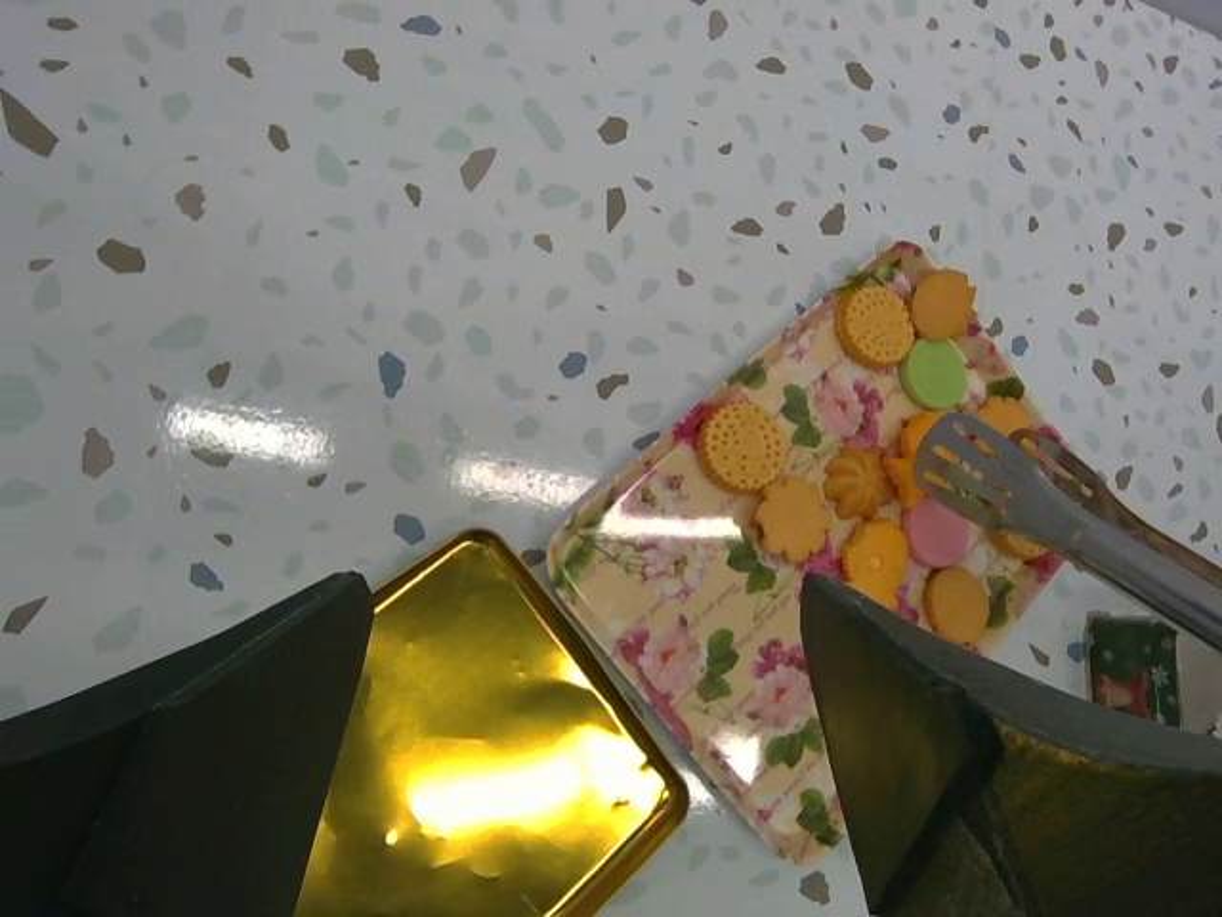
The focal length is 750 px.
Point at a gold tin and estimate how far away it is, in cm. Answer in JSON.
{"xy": [503, 788], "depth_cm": 33.8}
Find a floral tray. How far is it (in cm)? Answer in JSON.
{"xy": [659, 568], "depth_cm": 37.3}
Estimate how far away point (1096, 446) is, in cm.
47.9
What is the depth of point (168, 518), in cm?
31.3
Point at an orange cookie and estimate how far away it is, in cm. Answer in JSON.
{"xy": [944, 297], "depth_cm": 42.5}
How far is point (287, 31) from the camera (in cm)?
35.6
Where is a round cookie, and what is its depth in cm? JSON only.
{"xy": [875, 333], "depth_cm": 41.9}
